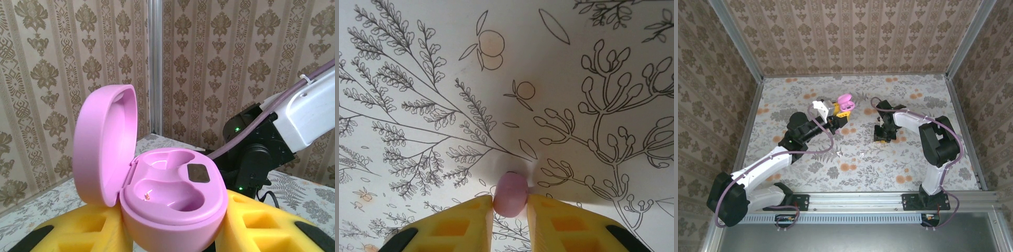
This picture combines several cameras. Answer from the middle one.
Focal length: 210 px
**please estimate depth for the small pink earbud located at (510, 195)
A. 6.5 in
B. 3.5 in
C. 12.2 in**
B

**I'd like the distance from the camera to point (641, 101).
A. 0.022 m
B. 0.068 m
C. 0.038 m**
B

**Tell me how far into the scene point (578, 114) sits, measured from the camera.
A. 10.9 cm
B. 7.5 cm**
B

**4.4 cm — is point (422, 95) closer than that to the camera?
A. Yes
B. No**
B

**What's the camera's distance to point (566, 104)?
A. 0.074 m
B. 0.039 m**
A

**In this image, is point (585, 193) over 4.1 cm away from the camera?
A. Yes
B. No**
A

